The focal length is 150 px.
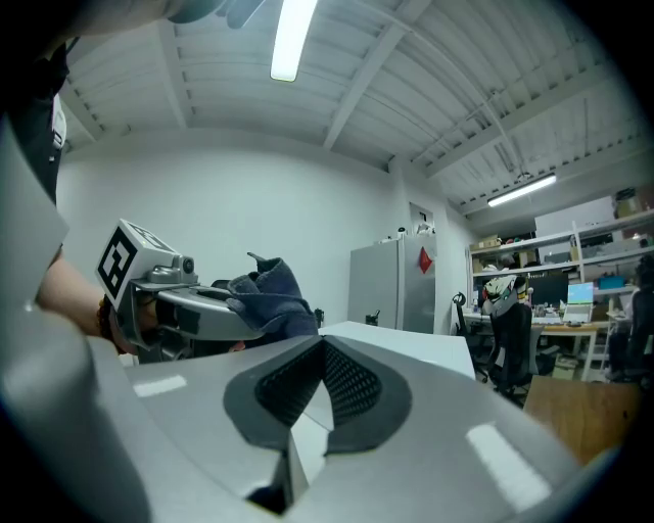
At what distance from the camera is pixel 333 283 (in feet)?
4.59

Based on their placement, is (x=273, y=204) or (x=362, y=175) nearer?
(x=273, y=204)

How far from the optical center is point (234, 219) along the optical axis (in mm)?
1172

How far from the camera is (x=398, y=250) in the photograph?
950mm

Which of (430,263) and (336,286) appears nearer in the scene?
(430,263)

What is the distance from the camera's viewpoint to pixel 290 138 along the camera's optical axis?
1447 mm

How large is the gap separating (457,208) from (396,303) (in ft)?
10.07

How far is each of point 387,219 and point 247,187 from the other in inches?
60.53

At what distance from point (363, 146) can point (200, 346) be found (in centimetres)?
229.4

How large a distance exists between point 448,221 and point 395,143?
5.392 feet

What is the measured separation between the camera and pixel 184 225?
1.01 metres

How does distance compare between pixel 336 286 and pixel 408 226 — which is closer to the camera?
pixel 336 286

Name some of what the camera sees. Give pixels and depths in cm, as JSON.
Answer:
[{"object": "cloth", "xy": [269, 290], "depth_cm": 12.7}]

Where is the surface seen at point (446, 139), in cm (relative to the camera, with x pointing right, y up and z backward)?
(145.8, 147.7, -131.2)

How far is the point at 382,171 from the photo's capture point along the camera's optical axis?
184.5 cm

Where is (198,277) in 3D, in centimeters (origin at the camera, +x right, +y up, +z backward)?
(-102.2, -14.0, -101.9)

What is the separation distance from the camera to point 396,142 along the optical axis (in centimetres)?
156.0

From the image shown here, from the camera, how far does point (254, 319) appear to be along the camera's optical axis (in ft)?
0.39
